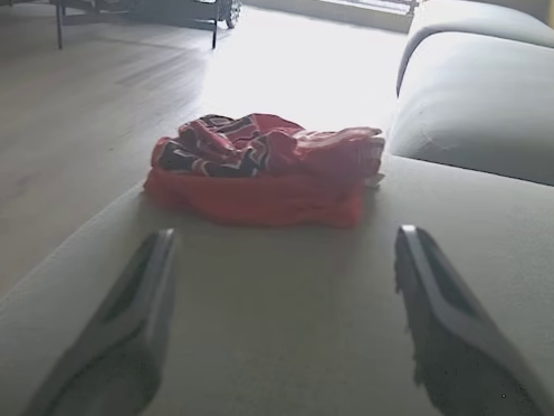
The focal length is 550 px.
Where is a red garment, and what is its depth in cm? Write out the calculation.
Pixel: (246, 170)
Endpoints: (152, 158), (365, 182)
Apparent size = sqrt((365 - 152)^2 + (182 - 158)^2) = 214 px
Real size ≈ 17.5 cm
Distance from the camera = focal length * real size / apparent size = 550 * 17.5 / 214 = 45.0 cm
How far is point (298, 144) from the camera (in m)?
0.435
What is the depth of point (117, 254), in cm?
38.2
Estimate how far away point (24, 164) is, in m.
1.259
